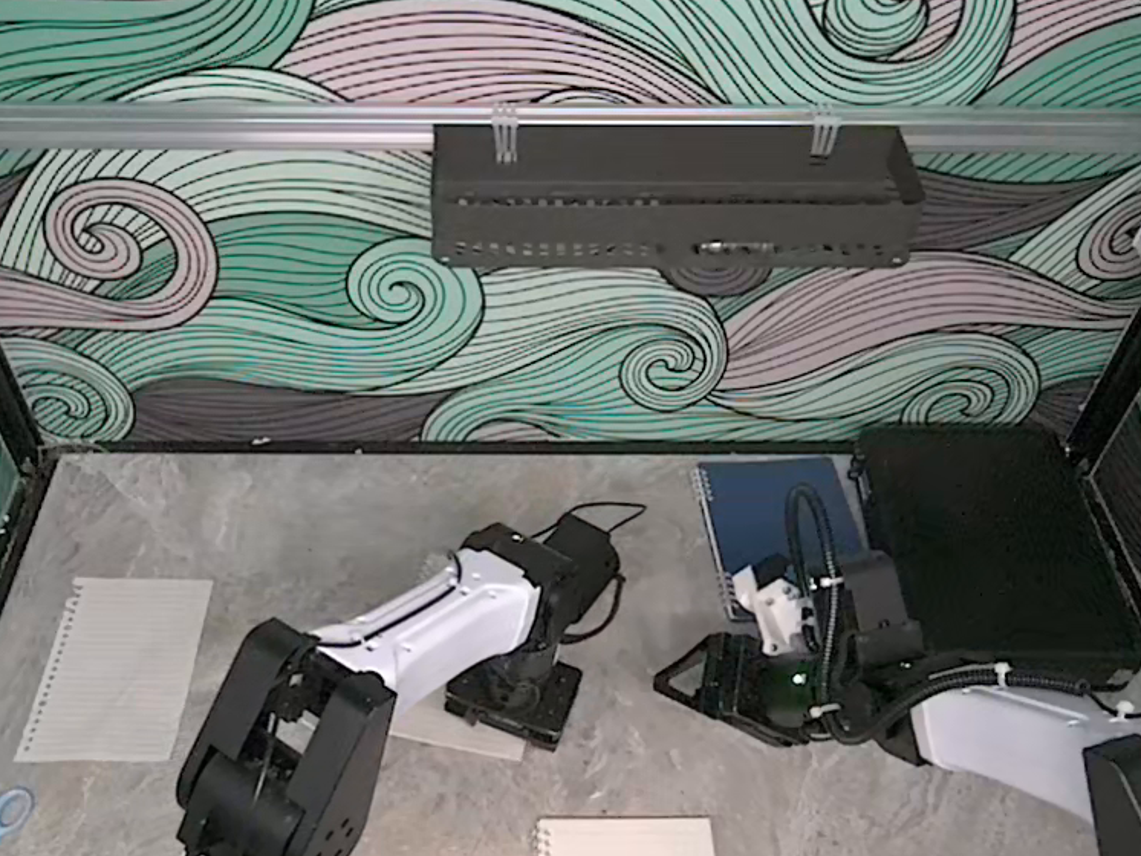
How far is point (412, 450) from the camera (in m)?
1.268
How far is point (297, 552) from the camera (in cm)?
116.2
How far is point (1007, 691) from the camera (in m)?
0.647
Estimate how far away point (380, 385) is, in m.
1.220
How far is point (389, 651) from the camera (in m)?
0.633
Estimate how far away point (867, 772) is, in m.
0.977
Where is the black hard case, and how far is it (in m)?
(1092, 613), 0.568 m
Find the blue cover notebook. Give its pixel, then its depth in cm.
(771, 508), 117.9 cm
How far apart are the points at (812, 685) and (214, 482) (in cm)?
69.2
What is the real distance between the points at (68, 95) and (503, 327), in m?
0.455
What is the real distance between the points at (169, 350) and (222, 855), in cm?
69.0
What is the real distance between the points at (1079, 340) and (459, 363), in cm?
65.6
